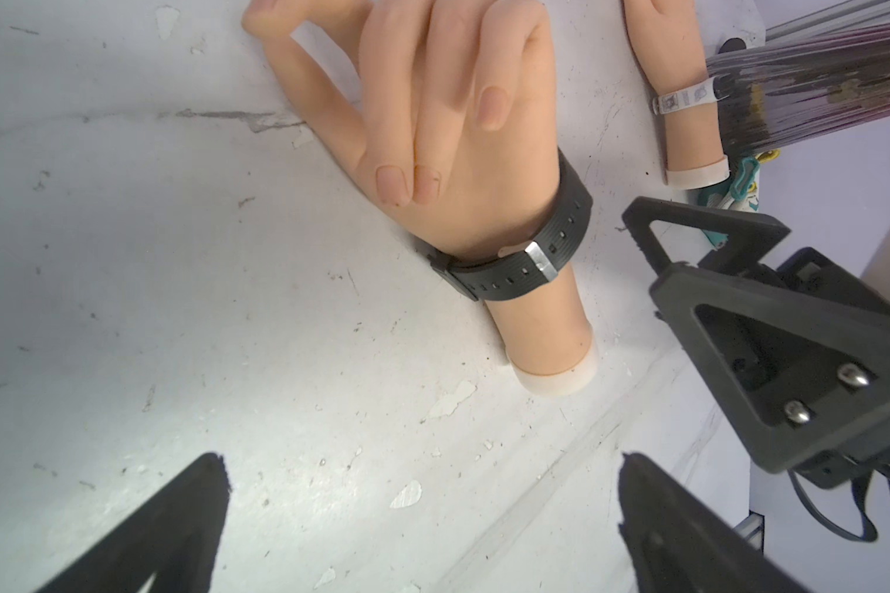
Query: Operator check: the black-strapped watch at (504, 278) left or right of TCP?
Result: right
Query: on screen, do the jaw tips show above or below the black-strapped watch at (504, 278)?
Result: below
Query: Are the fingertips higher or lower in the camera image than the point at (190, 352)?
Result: lower
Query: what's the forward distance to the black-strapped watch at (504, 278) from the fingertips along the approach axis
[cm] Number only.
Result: 8.8
